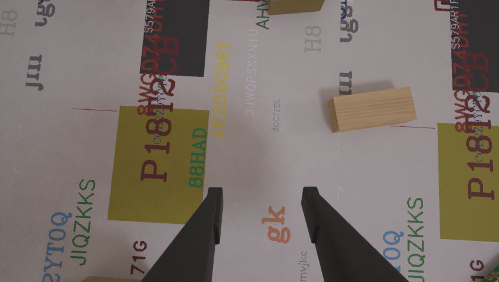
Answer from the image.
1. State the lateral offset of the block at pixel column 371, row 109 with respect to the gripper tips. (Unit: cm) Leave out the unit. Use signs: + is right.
7.8
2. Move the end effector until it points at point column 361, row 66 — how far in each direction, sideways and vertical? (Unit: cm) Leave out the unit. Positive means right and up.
[7.9, 4.5]
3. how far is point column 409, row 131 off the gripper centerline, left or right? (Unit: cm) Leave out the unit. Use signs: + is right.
11.1
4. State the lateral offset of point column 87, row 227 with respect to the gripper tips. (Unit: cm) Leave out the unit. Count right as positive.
-12.0
